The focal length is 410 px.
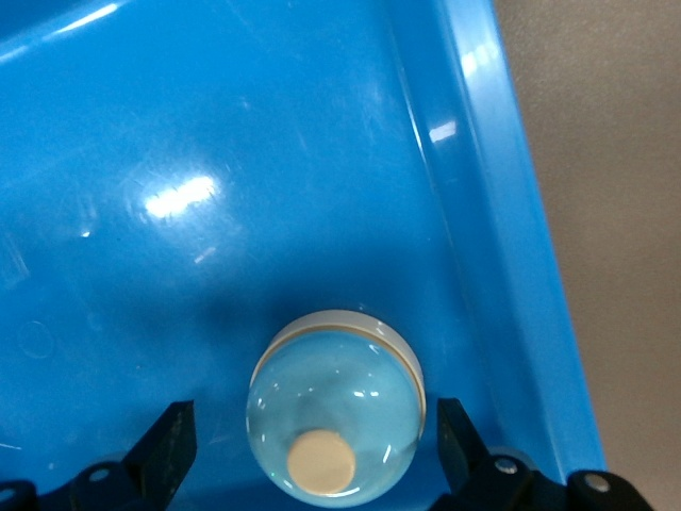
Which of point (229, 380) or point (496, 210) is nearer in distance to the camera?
point (496, 210)

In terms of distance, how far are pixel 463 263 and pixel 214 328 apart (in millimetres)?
98

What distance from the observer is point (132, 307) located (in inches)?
6.47

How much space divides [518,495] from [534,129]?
0.359ft

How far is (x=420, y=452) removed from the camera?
163 millimetres

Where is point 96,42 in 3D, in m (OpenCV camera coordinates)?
(-0.087, -0.076, 0.144)

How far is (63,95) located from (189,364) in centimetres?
11.2

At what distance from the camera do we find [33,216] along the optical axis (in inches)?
6.36

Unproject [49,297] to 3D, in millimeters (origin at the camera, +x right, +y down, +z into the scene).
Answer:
(-121, 17, 168)

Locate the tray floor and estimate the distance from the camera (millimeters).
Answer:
(212,266), 157 millimeters

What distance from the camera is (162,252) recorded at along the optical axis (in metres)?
0.16

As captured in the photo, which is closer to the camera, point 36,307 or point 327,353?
point 327,353

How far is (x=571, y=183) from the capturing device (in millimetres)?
139

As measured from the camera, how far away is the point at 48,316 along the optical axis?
0.559ft

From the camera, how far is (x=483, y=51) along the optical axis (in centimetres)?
10.5

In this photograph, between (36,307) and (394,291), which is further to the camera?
(36,307)

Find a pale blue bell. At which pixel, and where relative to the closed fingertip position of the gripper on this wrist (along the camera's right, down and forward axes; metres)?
(335, 421), offset (0.009, -0.010, -0.040)

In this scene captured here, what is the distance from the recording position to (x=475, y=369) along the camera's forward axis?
0.491ft

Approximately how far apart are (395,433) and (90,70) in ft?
0.54
